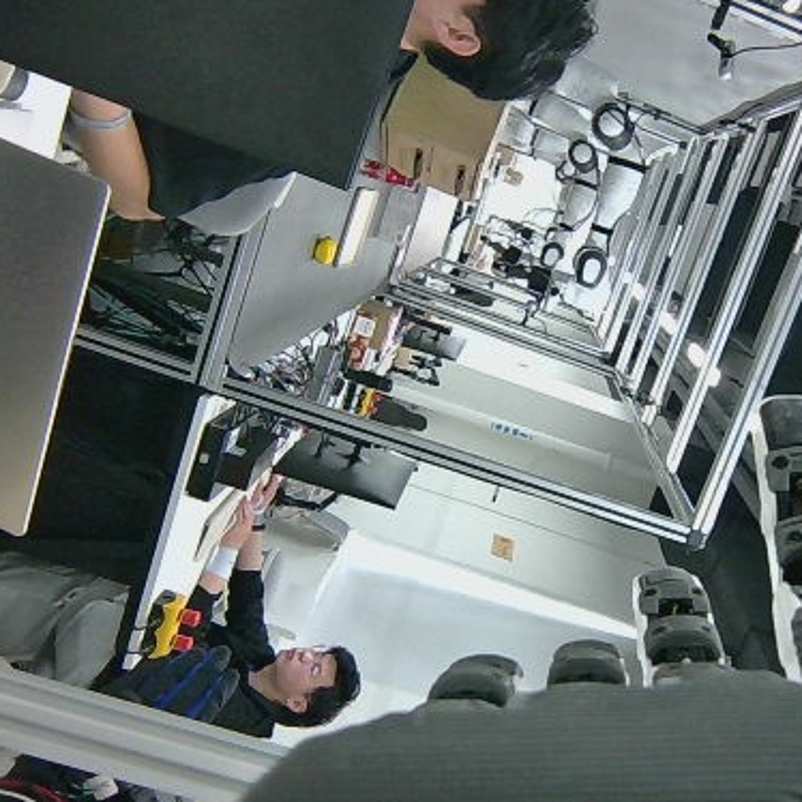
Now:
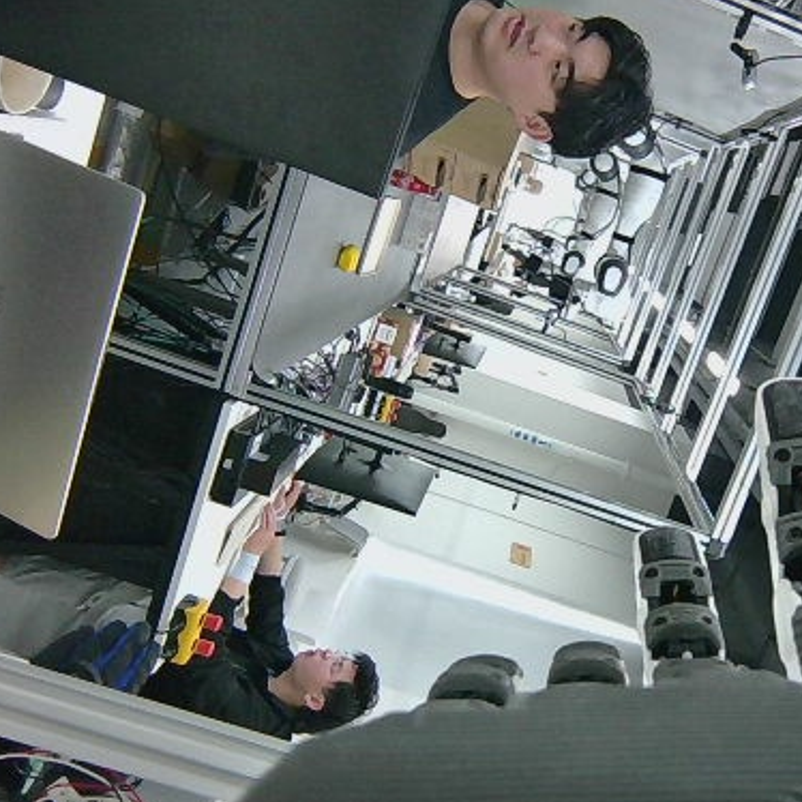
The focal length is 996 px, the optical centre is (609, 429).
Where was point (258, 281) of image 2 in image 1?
[233, 274]
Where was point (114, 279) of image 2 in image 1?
[80, 271]
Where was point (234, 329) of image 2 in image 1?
[210, 322]
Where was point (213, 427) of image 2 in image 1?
[188, 421]
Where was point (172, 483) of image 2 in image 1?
[147, 478]
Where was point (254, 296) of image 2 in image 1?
[229, 289]
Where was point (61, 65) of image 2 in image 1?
[23, 54]
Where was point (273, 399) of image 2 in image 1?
[249, 393]
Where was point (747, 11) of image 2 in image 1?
[724, 2]
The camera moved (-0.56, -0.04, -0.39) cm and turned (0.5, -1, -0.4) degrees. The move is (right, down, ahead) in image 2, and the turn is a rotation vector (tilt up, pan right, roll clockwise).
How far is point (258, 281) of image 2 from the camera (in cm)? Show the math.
Match in image 1: (233, 274)
Lens distortion: small
Corrected for the turn = (233, 274) rotated by (-0.5, 1, 0.4) degrees = (254, 281)
Shift in x = 254 - 258 = -4 px, too small to triangulate
Estimated depth ≈ 216.6 cm
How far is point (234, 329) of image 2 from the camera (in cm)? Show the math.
Match in image 1: (210, 322)
Lens distortion: small
Corrected for the turn = (210, 322) rotated by (-0.5, 1, 0.4) degrees = (231, 329)
Shift in x = 231 - 234 = -3 px, too small to triangulate
Estimated depth ≈ 220.2 cm
